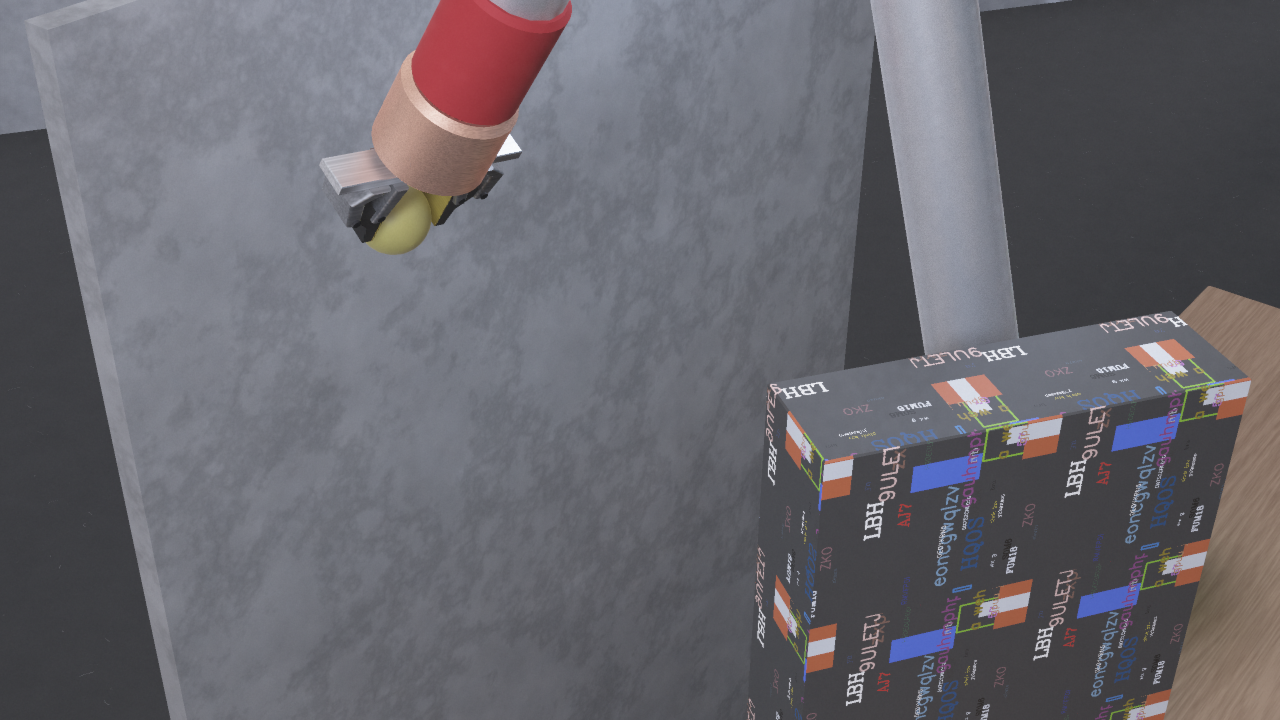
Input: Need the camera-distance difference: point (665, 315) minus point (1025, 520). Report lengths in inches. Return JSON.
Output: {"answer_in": 26.5}
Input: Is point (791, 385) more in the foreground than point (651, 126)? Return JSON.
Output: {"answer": true}
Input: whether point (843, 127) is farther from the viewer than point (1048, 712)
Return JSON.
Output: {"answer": true}
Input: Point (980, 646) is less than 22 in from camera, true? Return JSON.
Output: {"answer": false}
